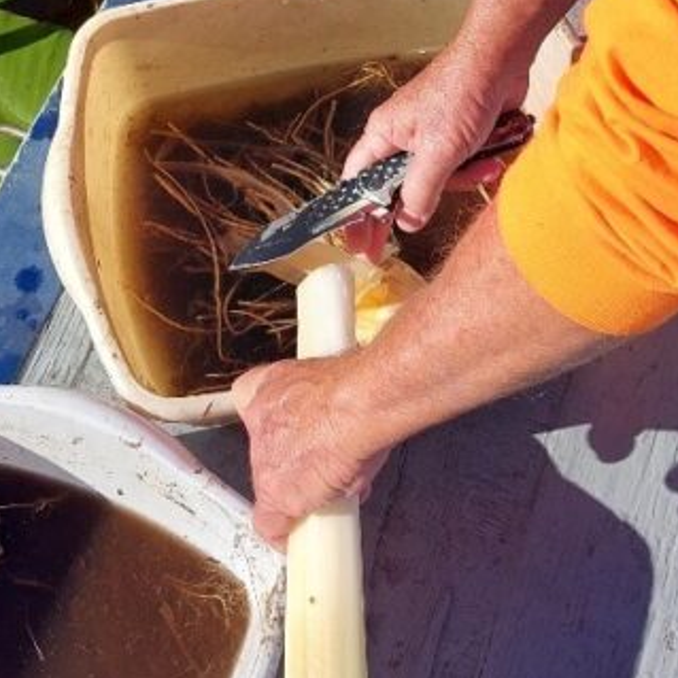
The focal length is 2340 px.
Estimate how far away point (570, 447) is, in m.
1.36
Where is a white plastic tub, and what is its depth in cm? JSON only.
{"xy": [228, 69], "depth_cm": 144.7}
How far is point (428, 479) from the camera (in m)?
1.35
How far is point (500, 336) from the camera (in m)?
1.07
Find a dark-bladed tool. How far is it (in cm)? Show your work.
Location: (364, 196)
Endpoints: (228, 268), (532, 117)
Span in the image = √((532 − 228)² + (268 − 117)²) = 339 px
Actual span ≈ 19.4 cm
Depth = focal length × actual span ÷ span in the image = 2340 × 19.4 ÷ 339 = 133.9 cm
